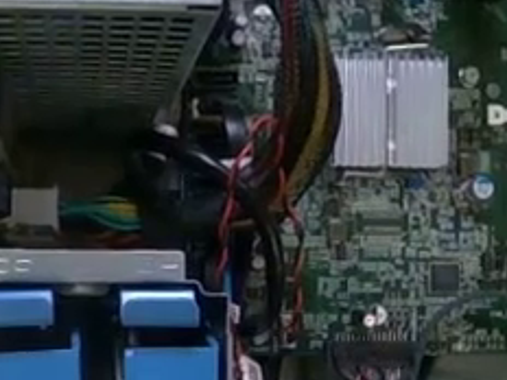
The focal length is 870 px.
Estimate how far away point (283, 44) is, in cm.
26.0
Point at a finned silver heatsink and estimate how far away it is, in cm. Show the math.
Pixel: (396, 108)
Edge pixels: (391, 53), (391, 167)
Size in the image = 167 - 53 = 114 px
True size ≈ 4.3 cm
Distance from the camera = focal length · true size / size in the image = 870 · 4.3 / 114 = 32.8 cm
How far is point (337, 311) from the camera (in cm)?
32.8
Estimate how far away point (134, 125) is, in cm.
29.7
